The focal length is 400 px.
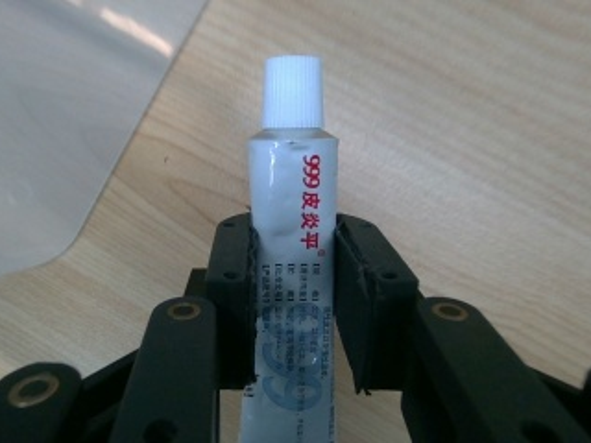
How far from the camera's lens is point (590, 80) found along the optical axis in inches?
5.66

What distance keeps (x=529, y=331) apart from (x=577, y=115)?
0.248 feet

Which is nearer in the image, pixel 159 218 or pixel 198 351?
pixel 198 351

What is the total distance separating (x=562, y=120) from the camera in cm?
14.4

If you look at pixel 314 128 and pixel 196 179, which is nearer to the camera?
pixel 314 128

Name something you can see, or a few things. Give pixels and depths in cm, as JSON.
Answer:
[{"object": "white tube", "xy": [294, 185], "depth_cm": 9.1}]

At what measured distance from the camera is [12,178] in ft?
0.468

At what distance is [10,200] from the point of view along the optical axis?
5.63 inches

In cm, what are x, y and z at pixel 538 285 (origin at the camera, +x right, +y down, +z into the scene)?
(8.3, 2.2, 14.6)

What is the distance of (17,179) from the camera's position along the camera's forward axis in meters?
0.143

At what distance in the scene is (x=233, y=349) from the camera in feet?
0.254

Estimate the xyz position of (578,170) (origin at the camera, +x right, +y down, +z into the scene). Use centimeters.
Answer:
(9.6, -1.7, 14.5)

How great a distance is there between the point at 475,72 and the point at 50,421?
15.3cm

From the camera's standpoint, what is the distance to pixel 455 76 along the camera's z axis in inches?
5.64

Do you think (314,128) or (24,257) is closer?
(314,128)

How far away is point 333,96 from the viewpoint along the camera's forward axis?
143mm

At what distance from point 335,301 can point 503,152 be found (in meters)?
0.087
